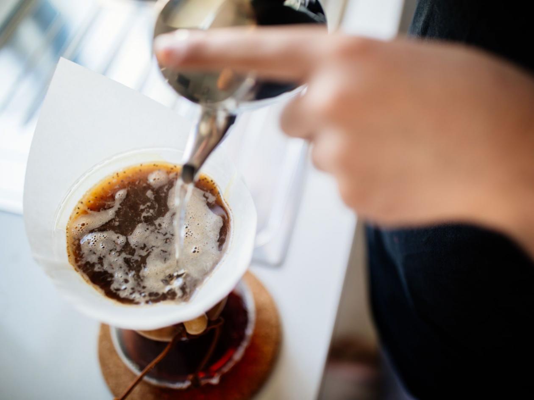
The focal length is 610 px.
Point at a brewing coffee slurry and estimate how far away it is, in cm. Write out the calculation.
Pixel: (147, 235)
Opposite edges: (67, 244), (228, 226)
Size in the image = √((228 - 67)² + (244 - 226)²) = 162 px
Real size ≈ 9.5 cm
Depth = focal length × real size / size in the image = 610 × 9.5 / 162 = 35.8 cm
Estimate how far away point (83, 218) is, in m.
0.36
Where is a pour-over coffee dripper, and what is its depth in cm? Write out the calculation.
Pixel: (109, 147)
Opposite edges: (50, 86), (234, 360)
Size in the image = √((234 - 50)² + (360 - 86)²) = 330 px
Real size ≈ 19.3 cm
Depth = focal length × real size / size in the image = 610 × 19.3 / 330 = 35.7 cm
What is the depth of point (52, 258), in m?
0.33
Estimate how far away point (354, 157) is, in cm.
28.2
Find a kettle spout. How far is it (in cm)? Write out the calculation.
Pixel: (204, 140)
Opposite edges: (182, 180), (222, 110)
Size in the image = √((222 - 182)² + (180 - 110)²) = 81 px
Real size ≈ 4.1 cm
Depth = focal length × real size / size in the image = 610 × 4.1 / 81 = 30.9 cm
